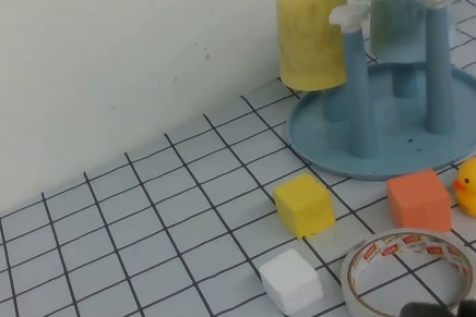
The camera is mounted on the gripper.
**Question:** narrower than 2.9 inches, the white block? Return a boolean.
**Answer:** True

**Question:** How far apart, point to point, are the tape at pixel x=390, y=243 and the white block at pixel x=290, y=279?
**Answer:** 3.3 inches

